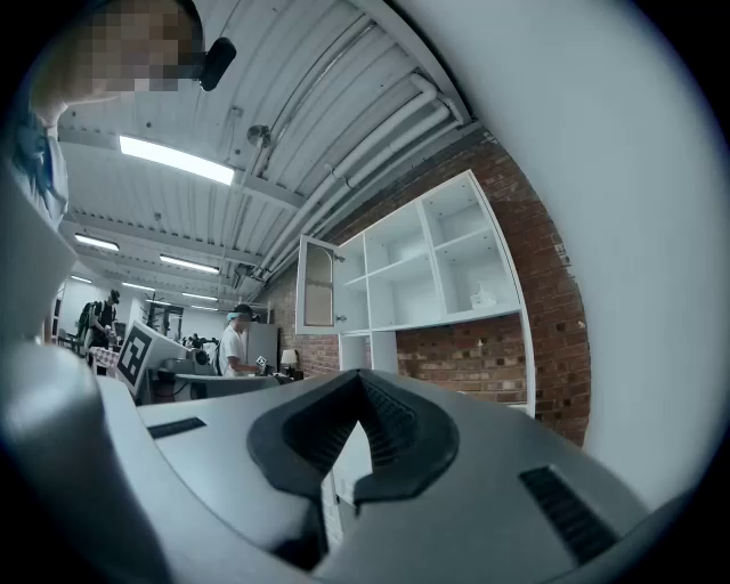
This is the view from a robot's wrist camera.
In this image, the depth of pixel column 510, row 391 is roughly 61.2 cm.
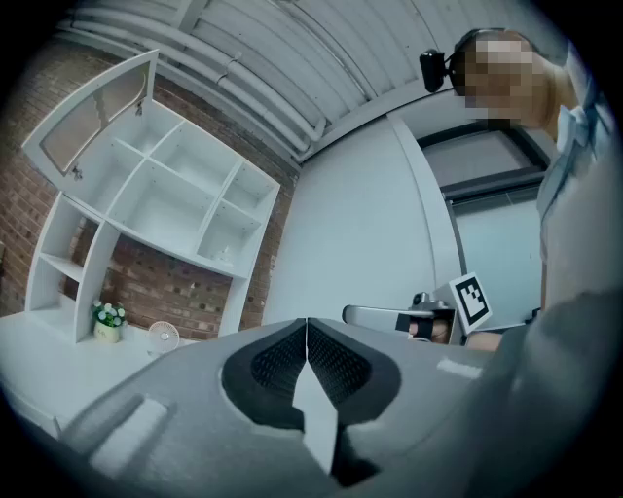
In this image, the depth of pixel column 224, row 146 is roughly 68.2 cm.
